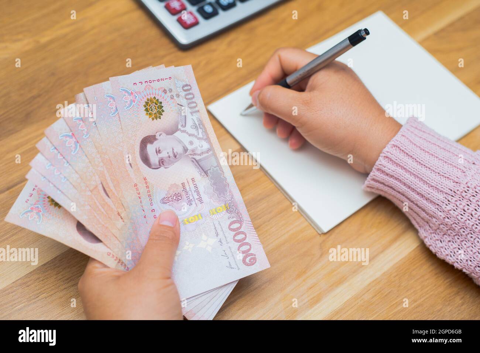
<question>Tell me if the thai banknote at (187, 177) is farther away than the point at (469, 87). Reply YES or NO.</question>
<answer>NO</answer>
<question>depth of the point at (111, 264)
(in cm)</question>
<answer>38.5cm</answer>
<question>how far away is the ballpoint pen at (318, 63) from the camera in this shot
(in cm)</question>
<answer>44.4cm</answer>
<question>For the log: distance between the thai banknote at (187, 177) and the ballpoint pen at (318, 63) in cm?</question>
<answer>13.7cm</answer>
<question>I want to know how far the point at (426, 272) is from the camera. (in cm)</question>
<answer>42.5cm</answer>
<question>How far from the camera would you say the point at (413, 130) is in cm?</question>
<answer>43.7cm</answer>
